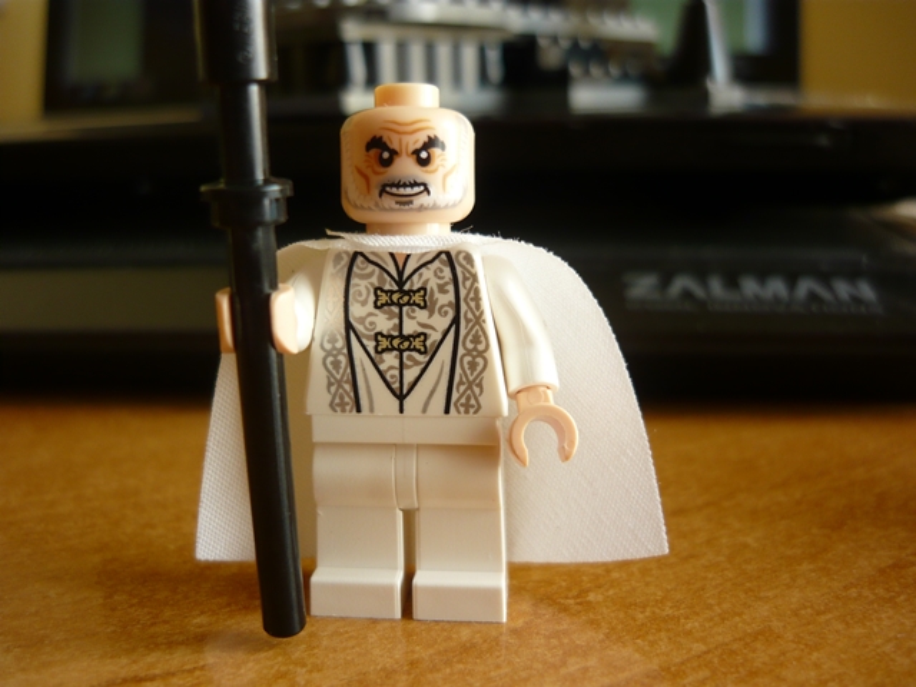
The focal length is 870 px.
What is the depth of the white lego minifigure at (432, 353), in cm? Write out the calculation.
Edges: (429, 84), (429, 619)
True span ≈ 4.1 cm
Apparent span = 619 − 84 = 535 px
Distance from the camera = focal length × true span ÷ apparent span = 870 × 4.1 ÷ 535 = 6.7 cm
